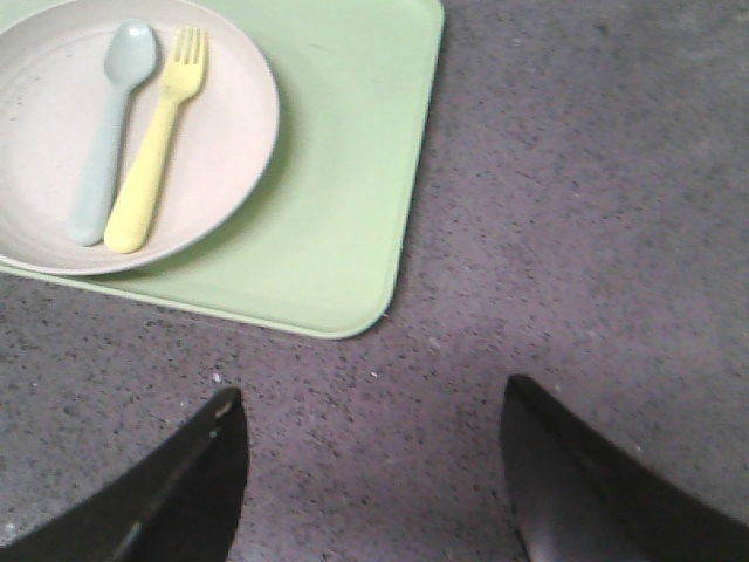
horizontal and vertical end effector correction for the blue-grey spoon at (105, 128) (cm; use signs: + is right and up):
-16.5, 2.6
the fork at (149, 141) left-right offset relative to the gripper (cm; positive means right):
-13.8
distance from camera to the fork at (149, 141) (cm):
34.8
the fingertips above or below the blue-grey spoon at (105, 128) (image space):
below
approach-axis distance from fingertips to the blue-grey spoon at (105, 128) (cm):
25.8
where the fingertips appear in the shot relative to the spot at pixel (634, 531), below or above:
above
